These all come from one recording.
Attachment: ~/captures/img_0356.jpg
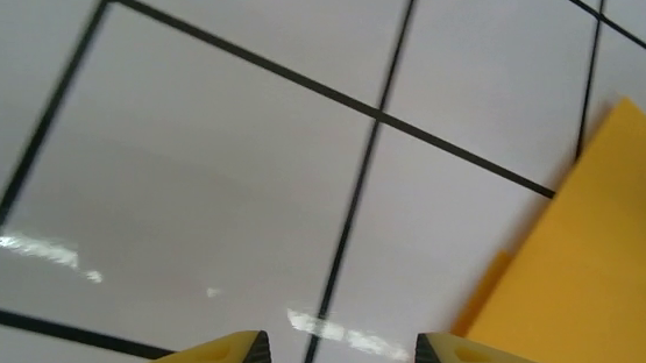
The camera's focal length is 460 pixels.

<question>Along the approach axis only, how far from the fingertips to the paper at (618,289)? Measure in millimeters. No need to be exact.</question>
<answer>98 mm</answer>
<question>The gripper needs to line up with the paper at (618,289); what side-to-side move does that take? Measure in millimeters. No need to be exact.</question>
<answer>right: 127 mm</answer>
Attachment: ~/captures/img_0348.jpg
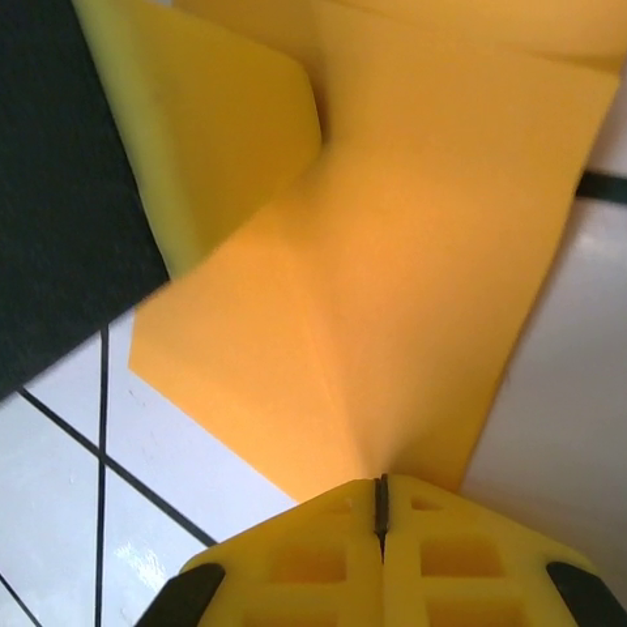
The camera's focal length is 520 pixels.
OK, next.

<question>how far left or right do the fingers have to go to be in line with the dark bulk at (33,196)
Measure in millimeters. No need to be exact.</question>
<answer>left: 41 mm</answer>
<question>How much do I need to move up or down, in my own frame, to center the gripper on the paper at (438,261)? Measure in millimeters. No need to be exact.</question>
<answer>up: 43 mm</answer>
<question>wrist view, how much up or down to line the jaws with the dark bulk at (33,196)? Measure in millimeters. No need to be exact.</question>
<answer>up: 59 mm</answer>
